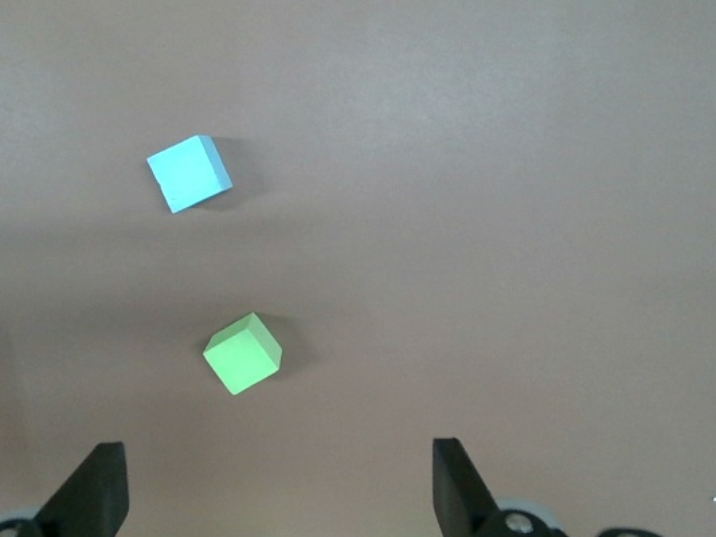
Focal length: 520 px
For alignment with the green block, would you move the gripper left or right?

Left

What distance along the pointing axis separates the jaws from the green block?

39.0 cm

